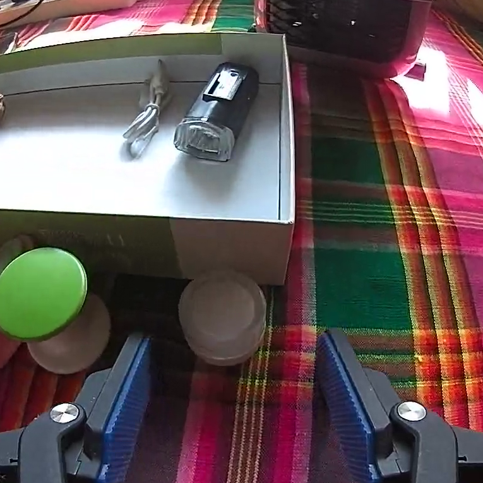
Where is the black flashlight located with respect to the camera? Answer as x, y, z in inches, with axes x right, y down, z forward.
-0.3, -2.3, 6.8
The camera defines the axes x right, y down, z forward. What's the position of the green round lid relative to it in inches?
-2.3, 0.7, 4.1
Determine the vector, in inches, from the camera's origin to the white disc, with components along x right, y down, z forward.
-2.0, 1.4, 4.6
